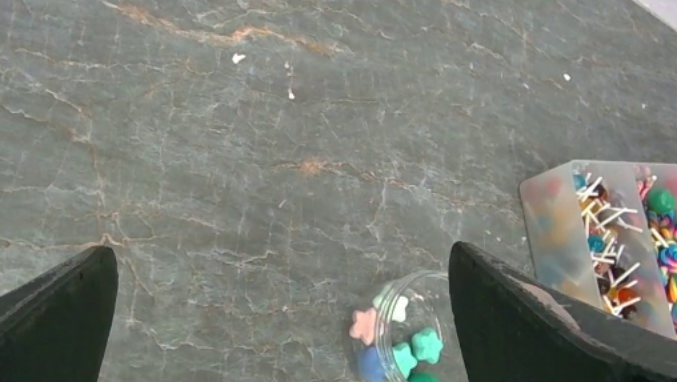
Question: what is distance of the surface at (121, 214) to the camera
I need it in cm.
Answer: approximately 35.4 centimetres

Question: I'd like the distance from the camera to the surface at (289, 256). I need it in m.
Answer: approximately 0.395 metres

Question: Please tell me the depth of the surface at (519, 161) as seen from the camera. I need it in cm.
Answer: approximately 51.0 centimetres

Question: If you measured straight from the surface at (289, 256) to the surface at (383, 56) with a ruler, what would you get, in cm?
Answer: approximately 19.0 centimetres

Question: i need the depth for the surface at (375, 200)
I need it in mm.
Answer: approximately 437 millimetres

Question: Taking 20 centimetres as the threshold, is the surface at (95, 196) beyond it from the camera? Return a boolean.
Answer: true

